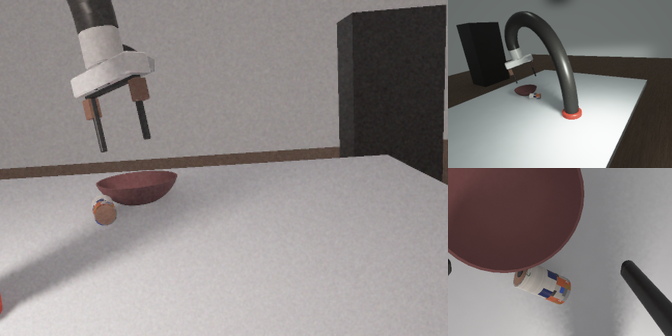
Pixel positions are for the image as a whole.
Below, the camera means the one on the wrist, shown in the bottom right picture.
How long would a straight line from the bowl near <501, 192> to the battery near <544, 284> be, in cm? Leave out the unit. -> 10.9
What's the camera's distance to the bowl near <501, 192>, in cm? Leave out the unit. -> 19.8
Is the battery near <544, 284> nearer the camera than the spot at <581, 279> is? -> yep
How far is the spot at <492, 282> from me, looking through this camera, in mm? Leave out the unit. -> 245
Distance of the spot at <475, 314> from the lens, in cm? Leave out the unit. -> 25.7
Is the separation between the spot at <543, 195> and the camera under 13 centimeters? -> nope
